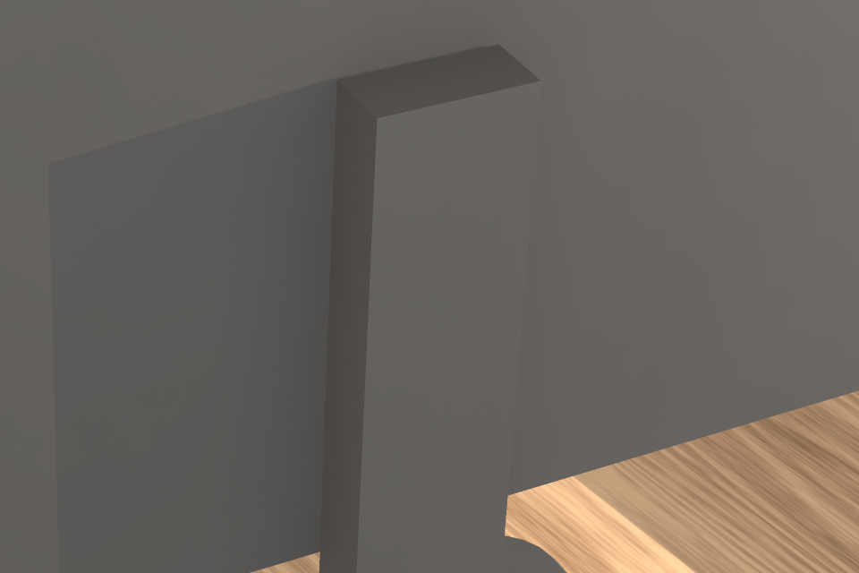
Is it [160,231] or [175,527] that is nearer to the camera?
[160,231]

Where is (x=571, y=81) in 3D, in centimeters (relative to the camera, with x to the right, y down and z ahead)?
(4.4, -6.3, 88.6)

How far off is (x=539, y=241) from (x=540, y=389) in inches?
2.35

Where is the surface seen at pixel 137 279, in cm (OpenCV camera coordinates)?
(-8.6, -0.2, 84.1)

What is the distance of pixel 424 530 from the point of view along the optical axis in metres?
0.916

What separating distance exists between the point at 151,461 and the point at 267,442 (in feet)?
0.131

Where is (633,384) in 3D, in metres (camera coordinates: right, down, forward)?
(0.069, 0.033, 0.969)

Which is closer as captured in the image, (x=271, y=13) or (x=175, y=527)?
(x=271, y=13)

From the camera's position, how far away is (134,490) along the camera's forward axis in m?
0.882

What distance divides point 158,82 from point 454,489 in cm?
18.2

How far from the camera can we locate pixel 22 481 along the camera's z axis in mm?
858

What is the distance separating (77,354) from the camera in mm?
844

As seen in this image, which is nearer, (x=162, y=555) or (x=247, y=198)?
(x=247, y=198)

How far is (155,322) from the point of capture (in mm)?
853

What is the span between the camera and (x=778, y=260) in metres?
0.974

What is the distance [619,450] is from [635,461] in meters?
0.180

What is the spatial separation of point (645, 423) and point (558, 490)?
165mm

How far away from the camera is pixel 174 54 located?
0.807 meters

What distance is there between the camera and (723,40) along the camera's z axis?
2.983 feet

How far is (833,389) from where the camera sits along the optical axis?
3.354ft

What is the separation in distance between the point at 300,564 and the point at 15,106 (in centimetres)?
34.9
